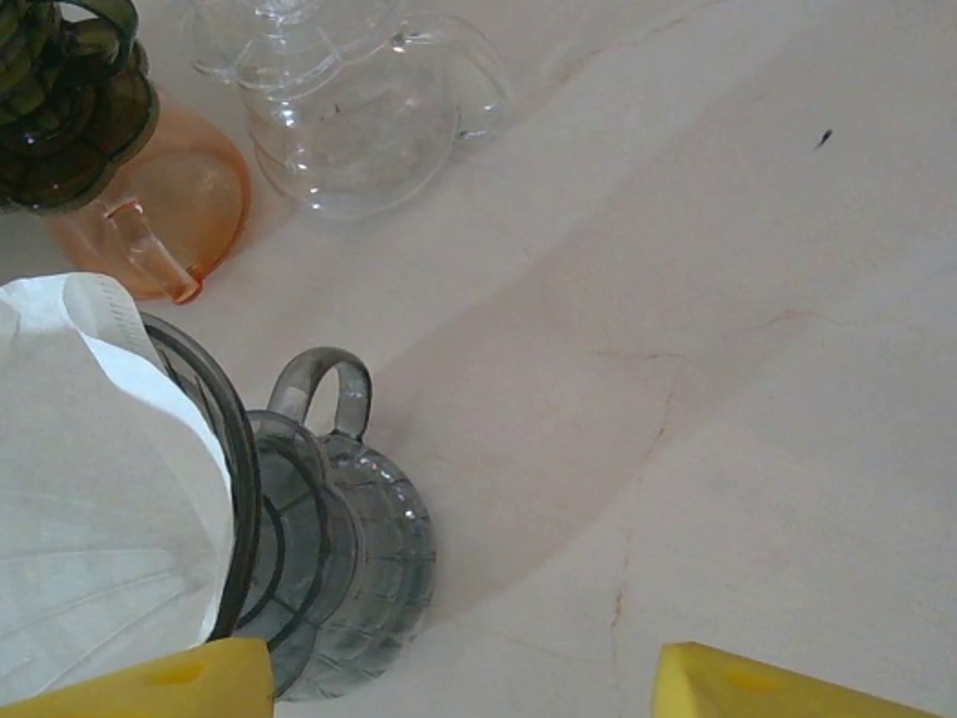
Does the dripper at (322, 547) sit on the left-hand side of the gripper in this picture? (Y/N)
Y.
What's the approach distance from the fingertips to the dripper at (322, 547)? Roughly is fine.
Roughly 11 centimetres.
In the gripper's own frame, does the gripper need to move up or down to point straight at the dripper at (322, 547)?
Down.
